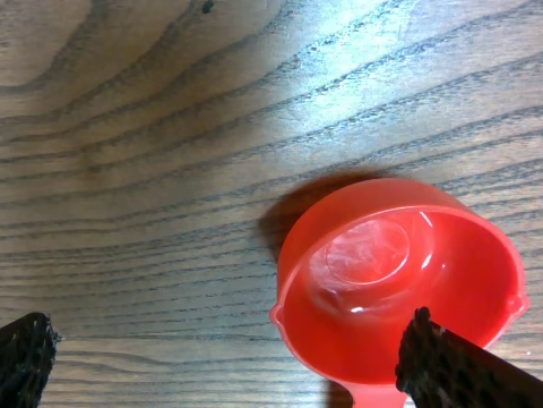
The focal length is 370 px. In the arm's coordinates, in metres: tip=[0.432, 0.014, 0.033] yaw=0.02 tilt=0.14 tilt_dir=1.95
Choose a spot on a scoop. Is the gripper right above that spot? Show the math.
Scoop: at (391, 251)
Spot straight below the gripper: (235, 265)
Offset right in the picture ≈ 0.051 m
Offset up in the picture ≈ 0.010 m
Picture right, in the arm's axes = (cos(yaw), sin(yaw)) = (cos(0.02), sin(0.02)) = (1.000, 0.020)
Picture up, in the arm's axes = (-sin(yaw), cos(yaw)) = (-0.020, 1.000)
Move = offset right * picture right + offset up * picture up = 0.051 * (1.000, 0.020) + 0.010 * (-0.020, 1.000) = (0.051, 0.011) m
Goal = tip + move = (0.432, 0.014) + (0.051, 0.011) = (0.483, 0.025) m
Length of the move = sqrt(0.051^2 + 0.011^2) = 0.052 m
Lined up (within 0.02 m)? 0.052 >= 0.02, so no
